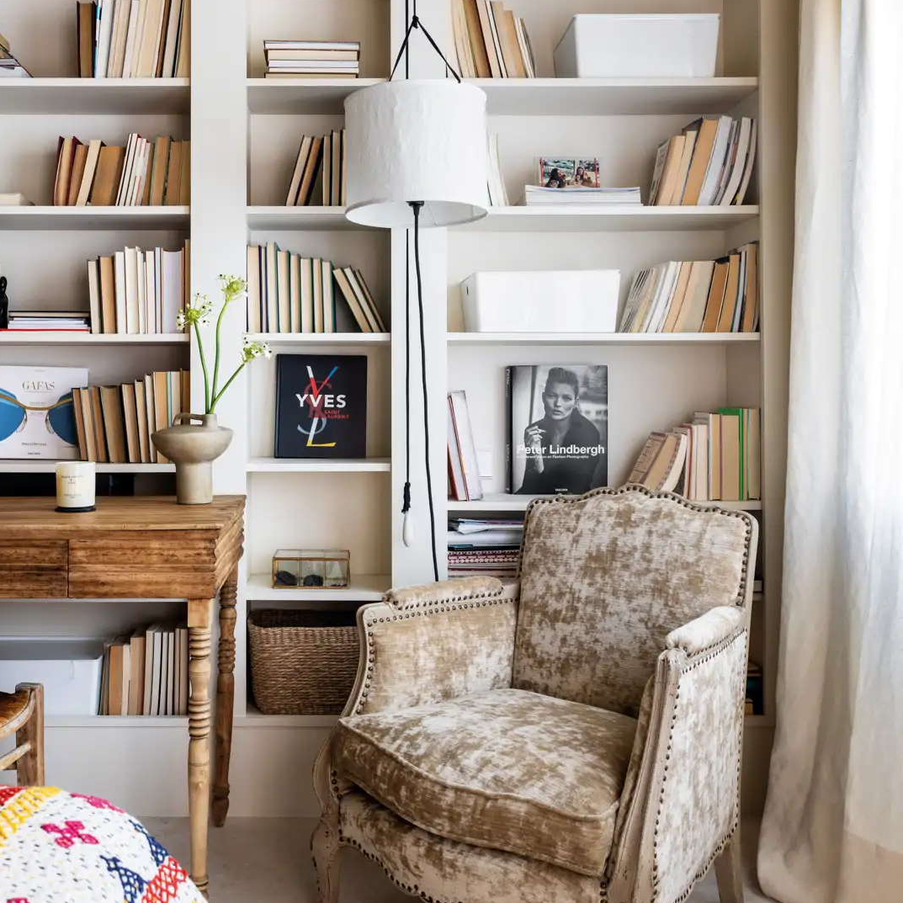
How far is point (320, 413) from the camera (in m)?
2.82
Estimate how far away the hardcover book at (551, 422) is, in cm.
283.6
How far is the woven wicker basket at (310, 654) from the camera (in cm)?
257.6
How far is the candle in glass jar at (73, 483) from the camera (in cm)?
226.0
